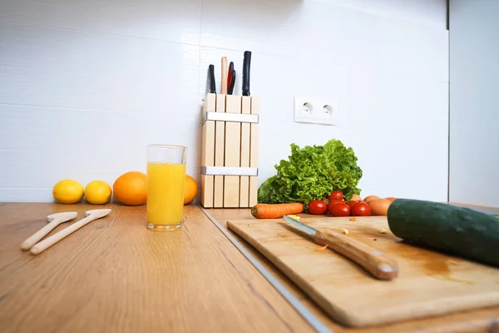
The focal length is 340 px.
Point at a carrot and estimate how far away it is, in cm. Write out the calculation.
Location: (275, 210)
Edge pixels: (251, 212), (303, 207)
Span in the image = sqrt((303 - 251)**2 + (212 - 207)**2) = 52 px
Actual span ~ 9.7 cm
Distance from the camera = focal length * actual span / span in the image = 340 * 9.7 / 52 = 63.4 cm
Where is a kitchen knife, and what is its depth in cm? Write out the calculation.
Location: (352, 250)
Edge pixels: (284, 216), (397, 273)
Span in the image = sqrt((397 - 284)**2 + (273 - 216)**2) = 127 px
Actual span ~ 13.1 cm
Distance from the camera = focal length * actual span / span in the image = 340 * 13.1 / 127 = 35.1 cm
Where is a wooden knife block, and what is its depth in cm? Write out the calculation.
Location: (229, 151)
Edge pixels: (228, 207), (230, 95)
Span in the image = sqrt((230 - 228)**2 + (207 - 95)**2) = 112 px
Actual span ~ 24.7 cm
Distance from the camera = focal length * actual span / span in the image = 340 * 24.7 / 112 = 75.0 cm
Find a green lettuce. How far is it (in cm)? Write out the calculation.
Location: (313, 175)
Edge pixels: (258, 191), (356, 161)
Span in the image = sqrt((356 - 258)**2 + (191 - 161)**2) = 102 px
Actual span ~ 22.9 cm
Distance from the camera = focal length * actual span / span in the image = 340 * 22.9 / 102 = 76.3 cm
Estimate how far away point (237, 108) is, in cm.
74.2
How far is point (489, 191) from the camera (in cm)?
93.1
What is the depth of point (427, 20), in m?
1.052
